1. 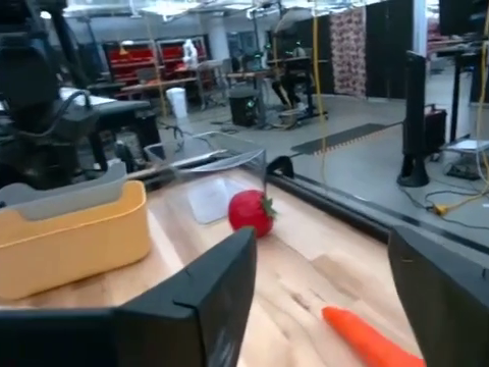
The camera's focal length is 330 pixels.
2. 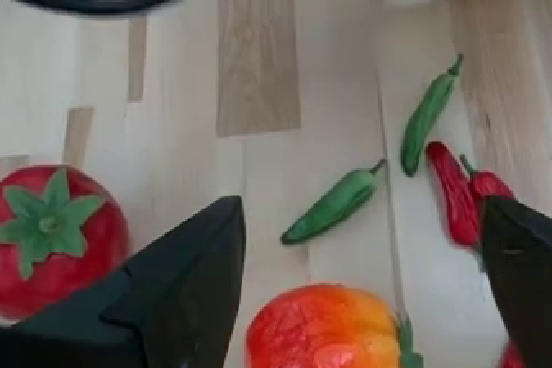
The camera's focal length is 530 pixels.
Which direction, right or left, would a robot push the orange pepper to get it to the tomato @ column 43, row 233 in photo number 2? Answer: left
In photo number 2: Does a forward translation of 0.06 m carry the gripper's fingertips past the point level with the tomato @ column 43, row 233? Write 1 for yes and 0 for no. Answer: 0
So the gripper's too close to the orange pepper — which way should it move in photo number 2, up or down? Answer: up
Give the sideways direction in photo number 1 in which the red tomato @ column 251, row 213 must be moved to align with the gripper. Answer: right
